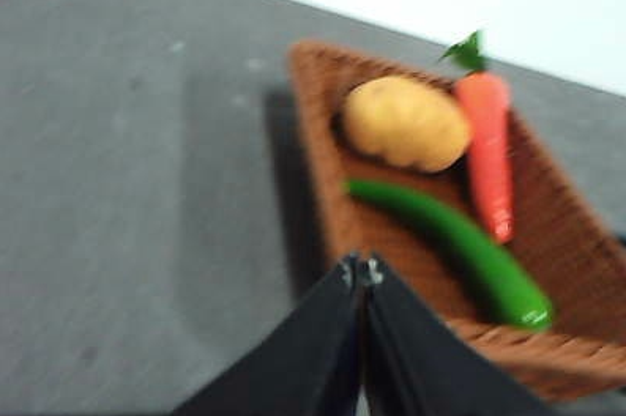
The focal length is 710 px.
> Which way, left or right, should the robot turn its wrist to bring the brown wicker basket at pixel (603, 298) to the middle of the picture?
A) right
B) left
A)
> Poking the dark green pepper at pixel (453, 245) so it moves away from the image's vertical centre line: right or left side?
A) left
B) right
A)
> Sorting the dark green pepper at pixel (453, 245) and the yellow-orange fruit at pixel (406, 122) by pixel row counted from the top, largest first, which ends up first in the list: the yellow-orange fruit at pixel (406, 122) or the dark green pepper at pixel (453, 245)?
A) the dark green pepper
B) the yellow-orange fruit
A)
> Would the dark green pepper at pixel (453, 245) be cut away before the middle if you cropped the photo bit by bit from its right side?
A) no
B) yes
B)
